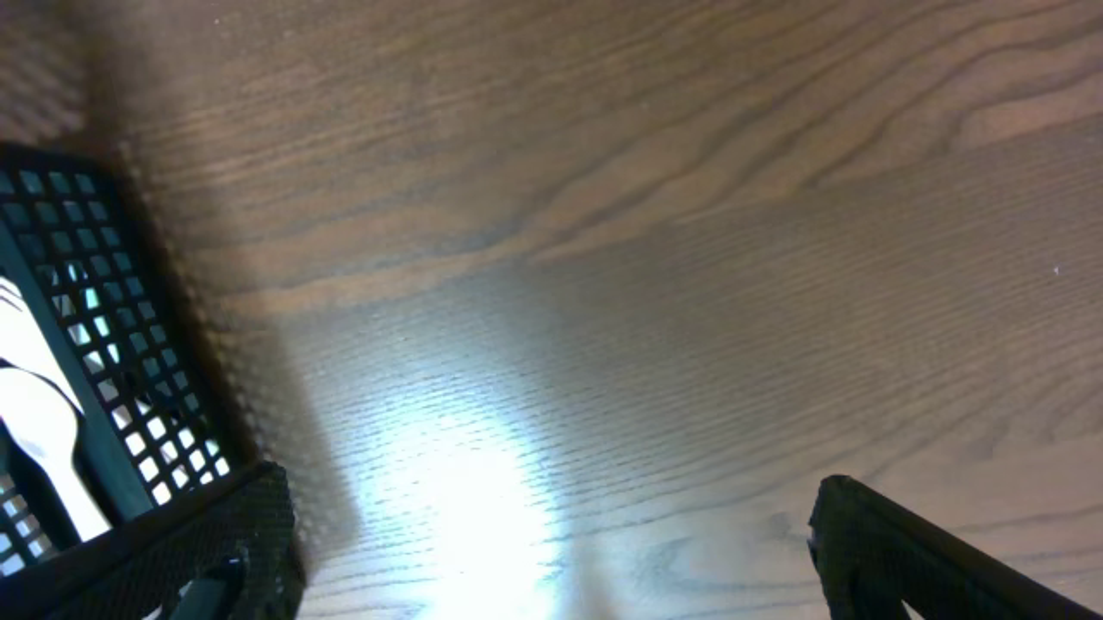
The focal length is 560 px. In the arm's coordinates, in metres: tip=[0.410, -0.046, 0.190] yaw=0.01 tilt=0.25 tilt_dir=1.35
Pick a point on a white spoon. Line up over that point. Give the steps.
White spoon: at (37, 412)
Going straight down, the gripper lands at: (526, 304)
Gap right in the picture ≈ -0.254 m
Gap up in the picture ≈ -0.054 m
Picture right, in the arm's axes = (cos(yaw), sin(yaw)) = (cos(0.01), sin(0.01)) = (1.000, 0.010)
Picture up, in the arm's axes = (-sin(yaw), cos(yaw)) = (-0.010, 1.000)
Move = gap right · picture right + gap up · picture up = -0.254 · (1.000, 0.010) + (-0.054) · (-0.010, 1.000) = (-0.253, -0.057) m
New position = tip + move = (0.410, -0.046) + (-0.253, -0.057) = (0.157, -0.103) m
Length of the move = √((-0.253)² + (-0.057)²) = 0.259 m
Lined up to begin with (within 0.02 m)? 0.259 ≥ 0.02, so no
